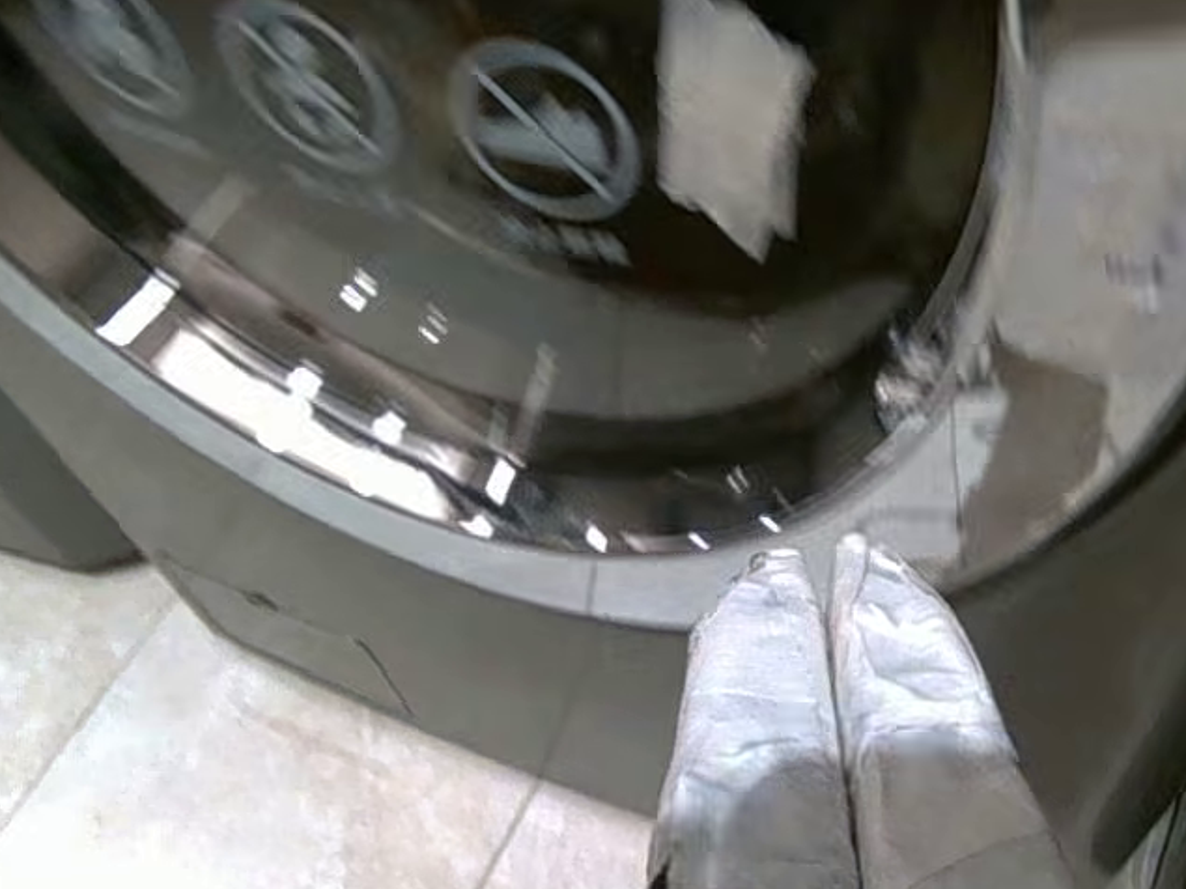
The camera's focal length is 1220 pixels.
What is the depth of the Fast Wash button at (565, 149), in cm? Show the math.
Physical size ≈ 5.8 cm
Opposite edges: (462, 61), (627, 202)
Size in the image = sqrt((627 - 462)^2 + (202 - 61)^2) = 217 px
Distance = focal length * physical size / size in the image = 1220 * 5.8 / 217 = 32.6 cm
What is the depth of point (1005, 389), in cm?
35.8
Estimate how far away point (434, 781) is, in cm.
84.8
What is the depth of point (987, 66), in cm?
27.8
